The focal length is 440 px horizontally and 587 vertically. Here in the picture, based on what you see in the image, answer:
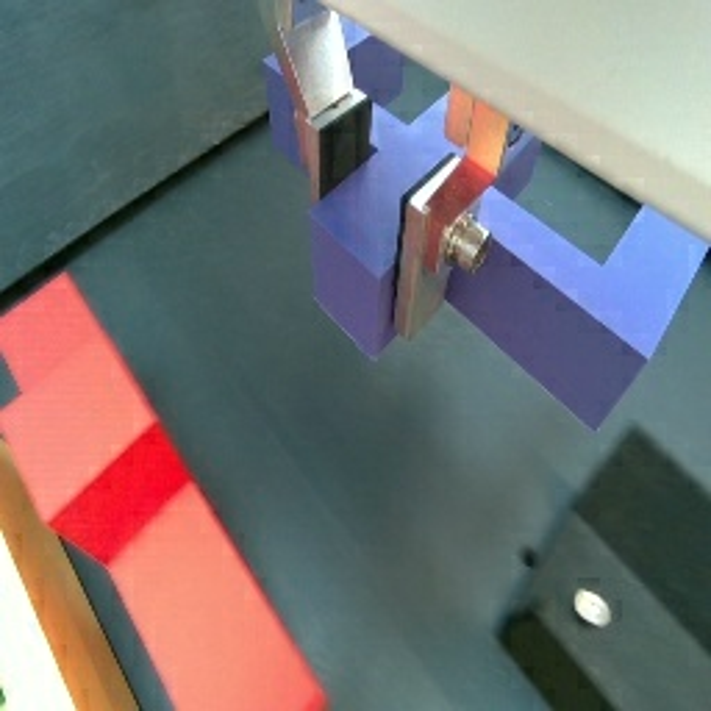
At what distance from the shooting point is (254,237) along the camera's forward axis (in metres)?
0.275

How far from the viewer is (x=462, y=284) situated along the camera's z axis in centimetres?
15.8

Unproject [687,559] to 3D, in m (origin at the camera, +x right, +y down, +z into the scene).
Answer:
(0.140, 0.062, 0.178)

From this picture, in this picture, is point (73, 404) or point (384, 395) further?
point (384, 395)

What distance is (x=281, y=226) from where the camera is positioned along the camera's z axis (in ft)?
0.916

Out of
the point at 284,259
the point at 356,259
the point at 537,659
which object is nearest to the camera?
the point at 356,259

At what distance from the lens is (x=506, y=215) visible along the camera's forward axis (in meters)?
0.144

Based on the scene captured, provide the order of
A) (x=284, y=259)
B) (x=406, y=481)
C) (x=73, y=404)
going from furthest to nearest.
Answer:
1. (x=284, y=259)
2. (x=406, y=481)
3. (x=73, y=404)

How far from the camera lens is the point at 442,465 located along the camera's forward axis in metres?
0.216

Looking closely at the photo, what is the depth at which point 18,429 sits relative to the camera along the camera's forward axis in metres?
0.111

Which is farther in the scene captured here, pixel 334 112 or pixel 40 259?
pixel 40 259

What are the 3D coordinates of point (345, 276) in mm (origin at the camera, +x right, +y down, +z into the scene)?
(0, -20, 144)

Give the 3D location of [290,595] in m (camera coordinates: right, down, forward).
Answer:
(-0.025, 0.078, 0.190)

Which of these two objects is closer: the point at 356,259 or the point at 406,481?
the point at 356,259

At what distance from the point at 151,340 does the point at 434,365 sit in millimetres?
158

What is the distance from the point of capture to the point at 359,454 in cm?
21.8

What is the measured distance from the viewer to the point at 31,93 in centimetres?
24.1

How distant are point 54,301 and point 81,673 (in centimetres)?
10.3

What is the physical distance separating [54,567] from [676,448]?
0.291 meters

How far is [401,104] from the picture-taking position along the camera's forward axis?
33.3 cm

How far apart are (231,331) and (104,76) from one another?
0.142m

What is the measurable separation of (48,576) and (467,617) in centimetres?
16.8

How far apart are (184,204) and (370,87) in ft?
0.468
